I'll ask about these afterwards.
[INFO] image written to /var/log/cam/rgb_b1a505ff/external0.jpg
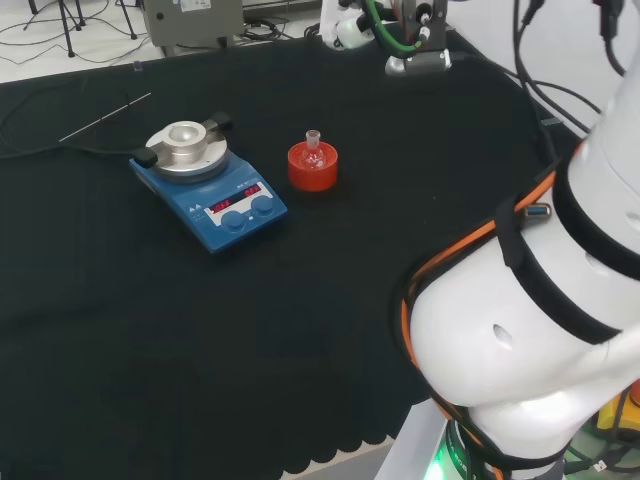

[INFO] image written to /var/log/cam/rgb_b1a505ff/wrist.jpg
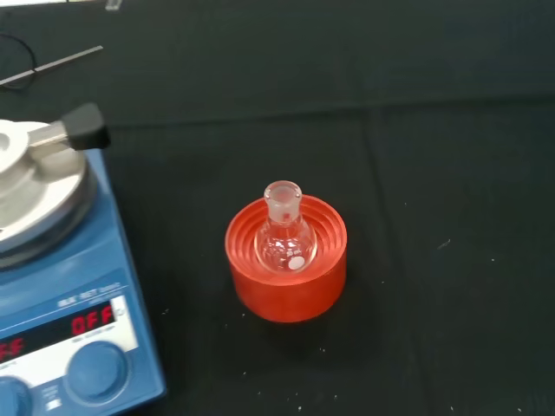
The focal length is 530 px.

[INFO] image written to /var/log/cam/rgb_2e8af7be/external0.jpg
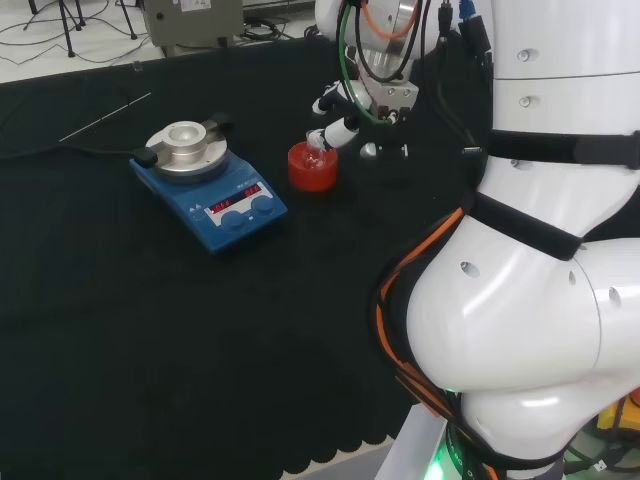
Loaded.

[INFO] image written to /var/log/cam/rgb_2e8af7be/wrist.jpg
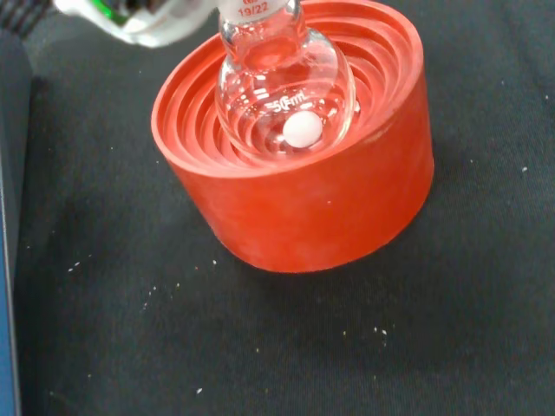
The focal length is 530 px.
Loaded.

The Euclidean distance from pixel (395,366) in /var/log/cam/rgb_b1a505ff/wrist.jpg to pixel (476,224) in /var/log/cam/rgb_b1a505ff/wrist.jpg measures 16 centimetres.
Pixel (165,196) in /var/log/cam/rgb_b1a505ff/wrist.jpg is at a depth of 52 centimetres.
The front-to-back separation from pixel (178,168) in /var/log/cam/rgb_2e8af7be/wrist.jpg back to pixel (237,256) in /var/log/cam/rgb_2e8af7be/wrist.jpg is 3 centimetres.
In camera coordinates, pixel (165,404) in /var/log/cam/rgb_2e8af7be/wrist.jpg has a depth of 17 centimetres.
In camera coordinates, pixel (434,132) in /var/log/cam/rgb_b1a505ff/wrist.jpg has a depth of 55 centimetres.
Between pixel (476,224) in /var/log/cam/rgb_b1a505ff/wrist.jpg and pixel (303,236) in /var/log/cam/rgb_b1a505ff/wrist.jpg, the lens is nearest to pixel (303,236) in /var/log/cam/rgb_b1a505ff/wrist.jpg.
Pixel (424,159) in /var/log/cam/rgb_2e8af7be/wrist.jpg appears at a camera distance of 18 centimetres.
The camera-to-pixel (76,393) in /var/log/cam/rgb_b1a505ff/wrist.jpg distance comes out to 35 centimetres.
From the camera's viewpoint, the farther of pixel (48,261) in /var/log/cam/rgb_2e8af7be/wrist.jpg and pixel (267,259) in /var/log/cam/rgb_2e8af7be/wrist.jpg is pixel (48,261) in /var/log/cam/rgb_2e8af7be/wrist.jpg.
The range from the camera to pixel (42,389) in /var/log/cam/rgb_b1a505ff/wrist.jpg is 35 centimetres.
